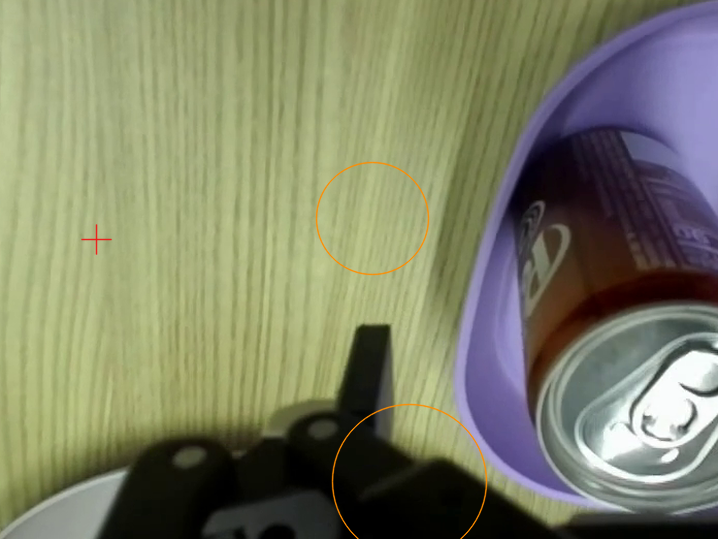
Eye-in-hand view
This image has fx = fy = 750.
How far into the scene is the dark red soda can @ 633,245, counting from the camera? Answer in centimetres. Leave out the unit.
15.6
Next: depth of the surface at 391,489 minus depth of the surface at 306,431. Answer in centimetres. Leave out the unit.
-2.0
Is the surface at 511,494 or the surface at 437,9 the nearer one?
surface at 437,9
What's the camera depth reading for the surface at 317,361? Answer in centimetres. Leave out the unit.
28.2
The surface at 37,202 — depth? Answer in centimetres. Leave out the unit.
25.5
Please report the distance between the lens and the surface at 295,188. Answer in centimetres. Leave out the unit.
24.6
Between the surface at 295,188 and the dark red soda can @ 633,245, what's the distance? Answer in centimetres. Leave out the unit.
12.2
